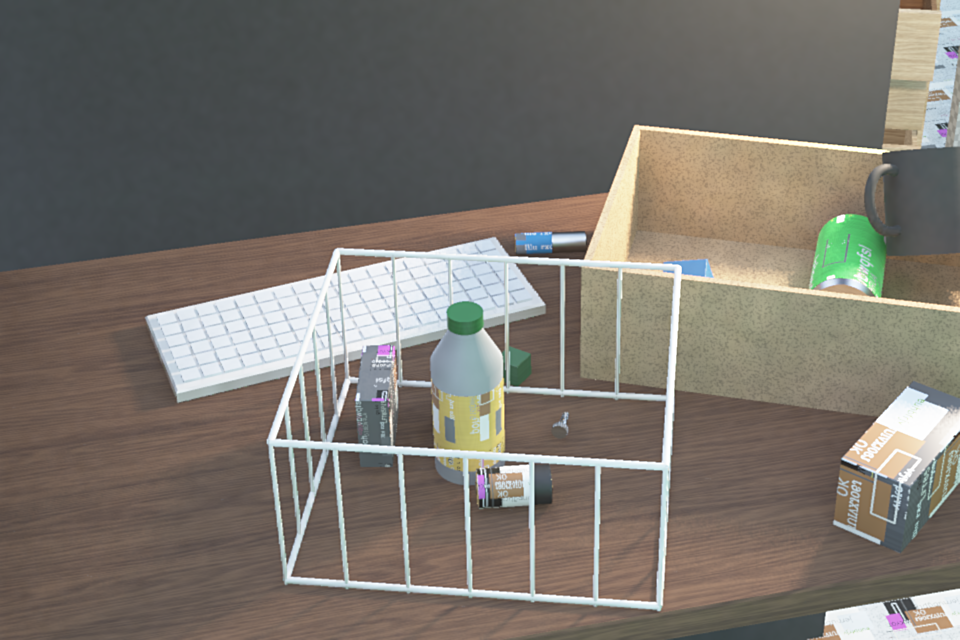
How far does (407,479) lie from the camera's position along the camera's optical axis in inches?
59.57

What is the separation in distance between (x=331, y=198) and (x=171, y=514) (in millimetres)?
622

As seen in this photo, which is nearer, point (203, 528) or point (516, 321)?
point (203, 528)

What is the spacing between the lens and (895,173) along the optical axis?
164.9 centimetres

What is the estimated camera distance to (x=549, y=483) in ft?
4.797

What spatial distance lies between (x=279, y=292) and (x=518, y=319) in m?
0.232

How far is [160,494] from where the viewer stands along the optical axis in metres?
1.505

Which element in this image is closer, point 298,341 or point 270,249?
point 298,341

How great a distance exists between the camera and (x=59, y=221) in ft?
6.451

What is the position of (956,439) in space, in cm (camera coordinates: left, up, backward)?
(-38.4, -9.6, -144.2)

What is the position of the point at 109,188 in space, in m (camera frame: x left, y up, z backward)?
(0.405, 0.144, -1.956)

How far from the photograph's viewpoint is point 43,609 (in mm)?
1395

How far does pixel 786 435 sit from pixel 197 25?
76.5 centimetres

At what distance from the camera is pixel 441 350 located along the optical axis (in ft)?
4.762

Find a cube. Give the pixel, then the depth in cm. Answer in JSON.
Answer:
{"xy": [517, 366], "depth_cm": 160.2}

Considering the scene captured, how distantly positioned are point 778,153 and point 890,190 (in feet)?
0.405

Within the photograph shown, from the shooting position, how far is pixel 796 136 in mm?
2107

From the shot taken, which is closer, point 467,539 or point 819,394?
point 467,539

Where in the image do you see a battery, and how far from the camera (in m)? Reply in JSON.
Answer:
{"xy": [512, 486], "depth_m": 1.461}
